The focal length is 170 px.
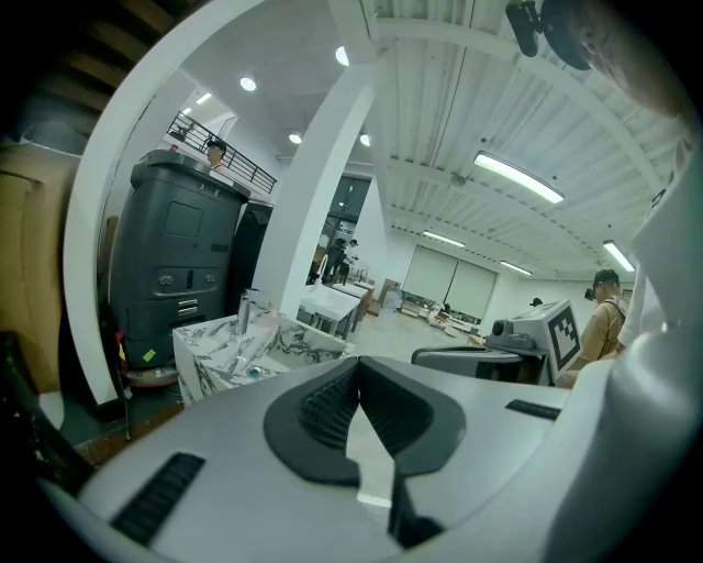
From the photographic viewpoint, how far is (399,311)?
5295mm

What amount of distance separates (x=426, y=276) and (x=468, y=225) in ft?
6.83

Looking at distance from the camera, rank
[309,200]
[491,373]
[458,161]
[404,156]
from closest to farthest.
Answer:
1. [491,373]
2. [309,200]
3. [458,161]
4. [404,156]

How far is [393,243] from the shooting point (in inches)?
210.06

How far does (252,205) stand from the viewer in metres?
1.01

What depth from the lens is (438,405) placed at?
5.4cm

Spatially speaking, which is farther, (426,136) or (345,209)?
(345,209)

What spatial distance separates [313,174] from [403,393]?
98.8cm

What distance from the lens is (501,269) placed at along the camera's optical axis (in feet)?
14.62

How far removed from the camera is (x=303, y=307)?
3.613 ft

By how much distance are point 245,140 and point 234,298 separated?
582.5cm

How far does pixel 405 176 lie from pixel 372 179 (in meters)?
3.65

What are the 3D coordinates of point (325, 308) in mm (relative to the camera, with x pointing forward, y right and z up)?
(1088, -190, -187)

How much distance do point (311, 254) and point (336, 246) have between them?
79.45 inches

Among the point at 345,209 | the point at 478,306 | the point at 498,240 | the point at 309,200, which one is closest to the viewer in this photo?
the point at 309,200

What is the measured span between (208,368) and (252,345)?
266 mm

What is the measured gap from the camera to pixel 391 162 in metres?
2.32

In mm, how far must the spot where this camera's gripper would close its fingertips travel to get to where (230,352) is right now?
553

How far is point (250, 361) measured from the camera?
0.55 meters

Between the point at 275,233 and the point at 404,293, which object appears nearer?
the point at 275,233

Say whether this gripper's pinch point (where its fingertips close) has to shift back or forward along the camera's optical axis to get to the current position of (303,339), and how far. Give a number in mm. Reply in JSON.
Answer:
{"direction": "forward", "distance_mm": 583}

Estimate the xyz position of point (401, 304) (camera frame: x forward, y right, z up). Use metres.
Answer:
(5.291, 1.538, -0.772)

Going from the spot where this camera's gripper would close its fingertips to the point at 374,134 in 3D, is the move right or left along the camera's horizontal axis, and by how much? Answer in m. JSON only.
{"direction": "right", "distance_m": 0.225}

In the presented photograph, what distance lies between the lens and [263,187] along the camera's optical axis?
5.40 metres

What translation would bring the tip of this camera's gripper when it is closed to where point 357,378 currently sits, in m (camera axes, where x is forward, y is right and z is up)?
(-0.012, -0.006, -0.010)

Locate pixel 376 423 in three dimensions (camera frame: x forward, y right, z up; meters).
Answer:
(0.087, 0.014, -0.092)

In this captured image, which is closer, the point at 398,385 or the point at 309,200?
the point at 398,385
